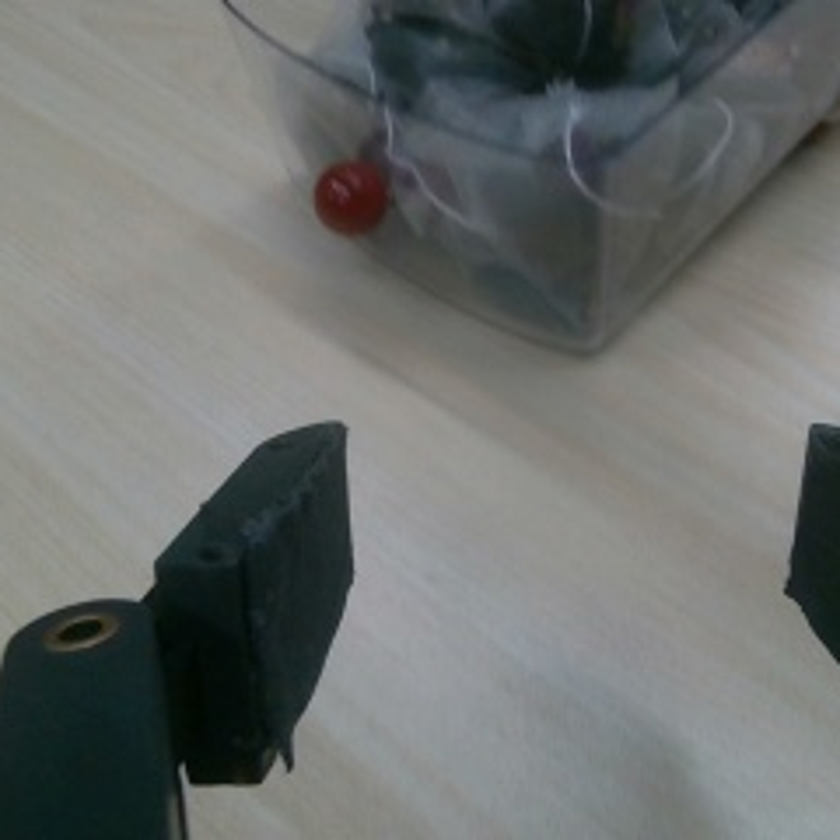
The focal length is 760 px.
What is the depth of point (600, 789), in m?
0.13
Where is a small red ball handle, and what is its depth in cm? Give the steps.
Position in the image: (351, 197)
Endpoints: (350, 159), (350, 236)
Size in the image = 236 − 159 = 77 px
Physical size ≈ 1.7 cm
Distance = focal length × physical size / size in the image = 760 × 1.7 / 77 = 16.8 cm
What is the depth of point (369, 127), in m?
0.17
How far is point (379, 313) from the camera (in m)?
0.20
